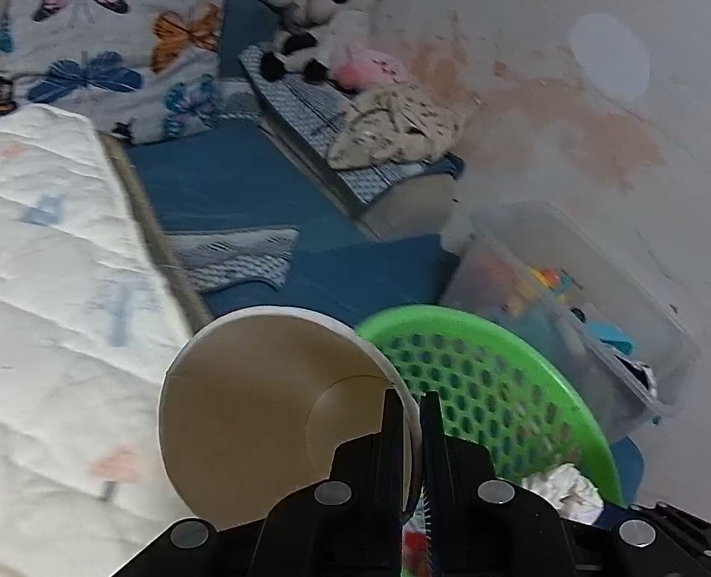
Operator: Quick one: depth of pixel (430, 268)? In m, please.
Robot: 0.998 meters
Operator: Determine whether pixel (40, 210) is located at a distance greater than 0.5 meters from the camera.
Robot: no
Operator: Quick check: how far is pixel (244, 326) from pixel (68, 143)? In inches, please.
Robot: 14.8 inches
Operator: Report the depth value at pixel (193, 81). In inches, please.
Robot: 39.3 inches
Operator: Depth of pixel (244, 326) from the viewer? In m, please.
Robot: 0.130 meters
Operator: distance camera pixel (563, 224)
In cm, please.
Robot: 87.5 centimeters
